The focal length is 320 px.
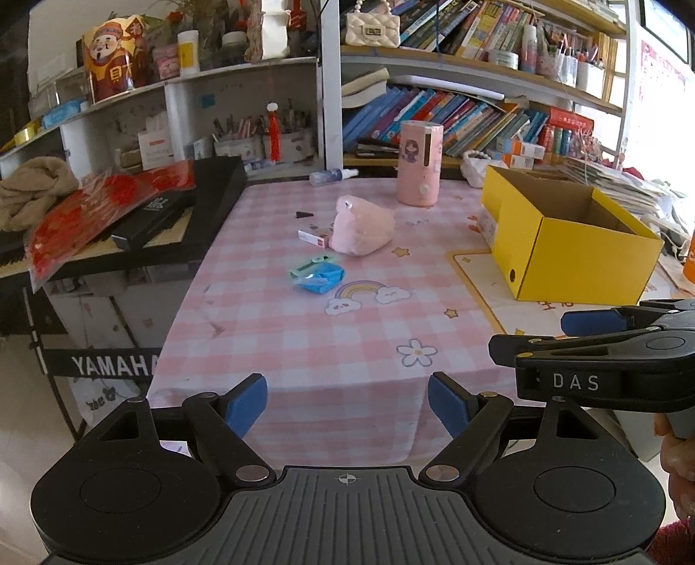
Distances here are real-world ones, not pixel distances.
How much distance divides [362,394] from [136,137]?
3.702ft

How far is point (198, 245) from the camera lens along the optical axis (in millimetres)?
500

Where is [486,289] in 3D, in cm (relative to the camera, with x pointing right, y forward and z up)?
(17.9, 39.9, 1.4)

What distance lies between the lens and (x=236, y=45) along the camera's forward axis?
0.60 metres

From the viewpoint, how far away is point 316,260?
417mm

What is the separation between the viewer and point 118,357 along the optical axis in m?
0.79

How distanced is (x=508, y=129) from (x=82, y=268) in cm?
112.0

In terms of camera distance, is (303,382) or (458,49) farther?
(458,49)

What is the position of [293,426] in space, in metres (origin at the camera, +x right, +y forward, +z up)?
(-0.057, 0.310, -0.128)

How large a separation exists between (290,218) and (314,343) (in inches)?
12.48

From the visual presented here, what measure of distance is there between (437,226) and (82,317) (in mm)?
1298

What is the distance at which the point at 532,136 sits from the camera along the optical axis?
78.3 centimetres

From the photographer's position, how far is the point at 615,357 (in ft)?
0.29

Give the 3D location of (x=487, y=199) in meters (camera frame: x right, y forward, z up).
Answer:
(0.228, 0.484, 0.167)

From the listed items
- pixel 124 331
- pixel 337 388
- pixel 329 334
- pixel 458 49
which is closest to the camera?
pixel 337 388

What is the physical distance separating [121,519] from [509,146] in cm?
98.8

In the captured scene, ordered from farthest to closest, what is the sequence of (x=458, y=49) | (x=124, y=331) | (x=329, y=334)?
(x=124, y=331), (x=458, y=49), (x=329, y=334)

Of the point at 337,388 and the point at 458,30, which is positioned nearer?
the point at 337,388

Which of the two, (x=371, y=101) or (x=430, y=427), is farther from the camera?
(x=371, y=101)

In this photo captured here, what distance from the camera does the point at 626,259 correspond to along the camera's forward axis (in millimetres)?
317

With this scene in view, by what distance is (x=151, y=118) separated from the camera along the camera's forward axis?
70.2 centimetres

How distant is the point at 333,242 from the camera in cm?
45.5

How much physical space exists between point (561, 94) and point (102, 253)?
4.104 feet
